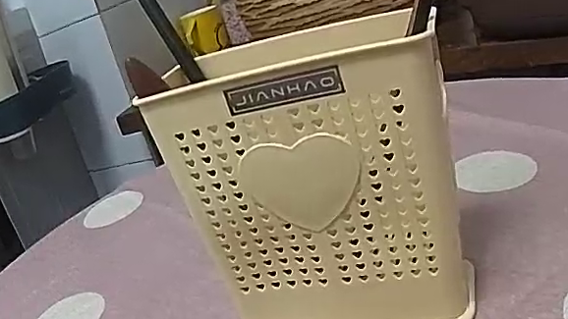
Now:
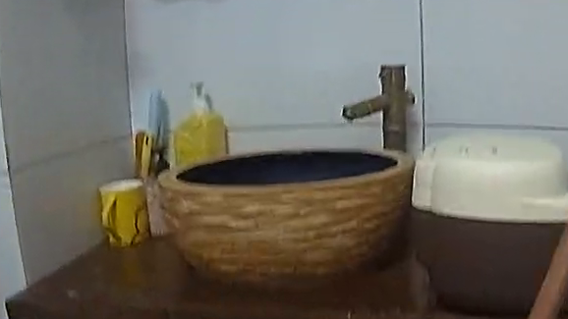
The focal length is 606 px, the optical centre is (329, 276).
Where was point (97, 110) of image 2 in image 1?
out of view
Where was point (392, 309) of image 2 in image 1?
[445, 45]
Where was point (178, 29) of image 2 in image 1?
out of view
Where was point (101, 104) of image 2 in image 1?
out of view
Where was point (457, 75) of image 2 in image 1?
out of view
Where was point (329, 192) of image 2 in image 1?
out of view
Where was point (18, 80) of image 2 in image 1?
out of view
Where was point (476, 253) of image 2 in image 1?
out of view
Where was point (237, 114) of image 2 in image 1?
out of view
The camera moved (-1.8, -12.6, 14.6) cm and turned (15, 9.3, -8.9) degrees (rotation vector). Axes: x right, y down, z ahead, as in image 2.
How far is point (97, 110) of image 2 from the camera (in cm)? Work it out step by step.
In image 1: out of view, so can't triangulate
Depth ≈ 103.5 cm
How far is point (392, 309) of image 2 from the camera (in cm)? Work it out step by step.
In image 1: (445, 45)
Lens distortion: too large to triangulate
Depth ≈ 72.0 cm
